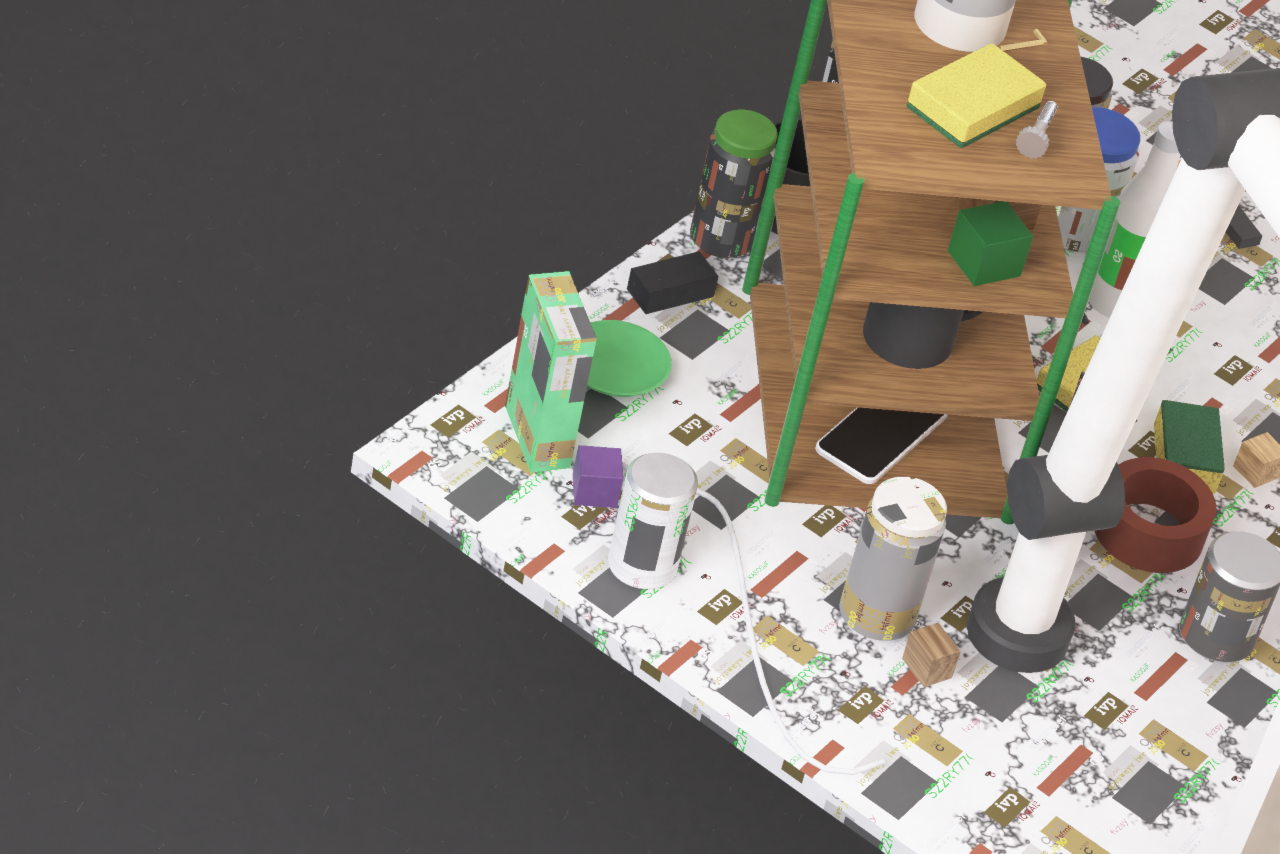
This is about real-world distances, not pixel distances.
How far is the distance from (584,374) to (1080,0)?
1.04 metres

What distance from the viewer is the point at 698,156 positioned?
4.79m

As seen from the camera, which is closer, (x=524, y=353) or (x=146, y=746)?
(x=524, y=353)

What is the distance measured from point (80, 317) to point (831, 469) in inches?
50.25

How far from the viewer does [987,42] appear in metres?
3.31

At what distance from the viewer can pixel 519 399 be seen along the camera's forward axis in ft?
11.22

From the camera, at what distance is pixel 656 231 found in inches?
183.67

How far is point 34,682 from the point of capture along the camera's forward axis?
3953mm

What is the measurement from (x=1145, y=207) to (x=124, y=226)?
1.47 m

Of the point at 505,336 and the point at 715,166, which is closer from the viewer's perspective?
the point at 715,166

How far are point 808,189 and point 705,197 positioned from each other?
131mm

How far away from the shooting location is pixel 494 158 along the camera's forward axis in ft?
15.48

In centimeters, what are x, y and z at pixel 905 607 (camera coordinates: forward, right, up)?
(329.1, 24.5, -16.6)

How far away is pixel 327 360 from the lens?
439.4 centimetres

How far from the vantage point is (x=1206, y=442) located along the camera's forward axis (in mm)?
3540

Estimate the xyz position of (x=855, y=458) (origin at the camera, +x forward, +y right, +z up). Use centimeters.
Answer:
(346.8, 20.9, -3.1)

